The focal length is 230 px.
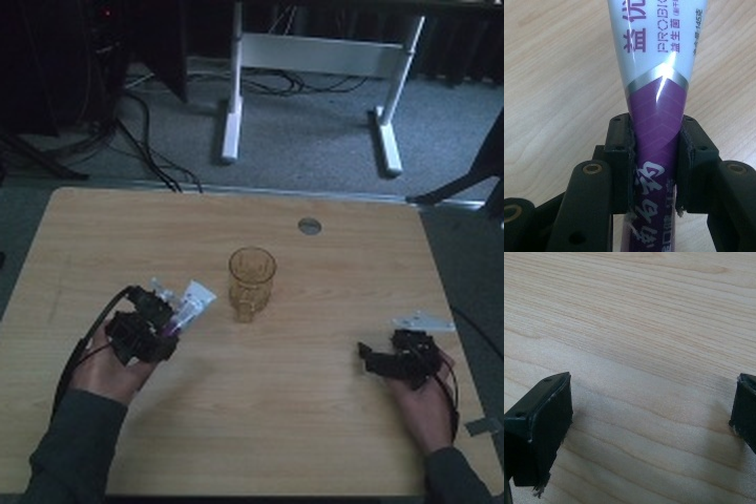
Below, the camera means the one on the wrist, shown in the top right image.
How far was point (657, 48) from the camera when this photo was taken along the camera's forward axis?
3.14 inches

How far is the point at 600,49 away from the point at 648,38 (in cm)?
13.5

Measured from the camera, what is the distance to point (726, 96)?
19.3cm

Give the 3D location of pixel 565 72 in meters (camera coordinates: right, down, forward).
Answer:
(-0.057, -0.047, 0.203)

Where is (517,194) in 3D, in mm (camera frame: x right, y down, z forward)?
(-93, 57, 187)

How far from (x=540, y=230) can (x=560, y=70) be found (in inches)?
6.48

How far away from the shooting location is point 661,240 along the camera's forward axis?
0.313 feet

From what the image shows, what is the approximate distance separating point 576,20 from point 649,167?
0.578ft

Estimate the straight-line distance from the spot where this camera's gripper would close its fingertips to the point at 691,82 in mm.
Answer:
103

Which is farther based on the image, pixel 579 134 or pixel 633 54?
pixel 579 134

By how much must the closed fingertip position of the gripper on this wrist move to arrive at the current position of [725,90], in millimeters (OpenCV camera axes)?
(71, -32, 82)

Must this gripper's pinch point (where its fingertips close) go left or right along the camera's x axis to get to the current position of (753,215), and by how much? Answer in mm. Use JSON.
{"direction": "right", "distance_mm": 19}

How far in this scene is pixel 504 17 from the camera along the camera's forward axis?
0.215 metres

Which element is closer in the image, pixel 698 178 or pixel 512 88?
pixel 698 178

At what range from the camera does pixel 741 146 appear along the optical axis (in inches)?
7.29

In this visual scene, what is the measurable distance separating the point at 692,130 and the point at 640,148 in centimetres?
2.2

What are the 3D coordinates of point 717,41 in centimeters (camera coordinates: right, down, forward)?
(7.8, -7.5, 20.1)

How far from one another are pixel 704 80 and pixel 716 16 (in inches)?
2.46

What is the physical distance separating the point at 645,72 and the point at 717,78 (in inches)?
5.33

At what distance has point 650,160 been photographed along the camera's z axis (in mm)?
89

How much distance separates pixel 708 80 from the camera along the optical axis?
196 mm

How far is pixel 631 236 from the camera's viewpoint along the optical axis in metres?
0.098

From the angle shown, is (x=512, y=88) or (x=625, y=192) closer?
(x=625, y=192)

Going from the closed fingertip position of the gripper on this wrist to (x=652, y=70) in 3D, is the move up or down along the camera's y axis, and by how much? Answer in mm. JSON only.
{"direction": "up", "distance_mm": 22}

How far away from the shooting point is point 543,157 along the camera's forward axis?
0.629ft
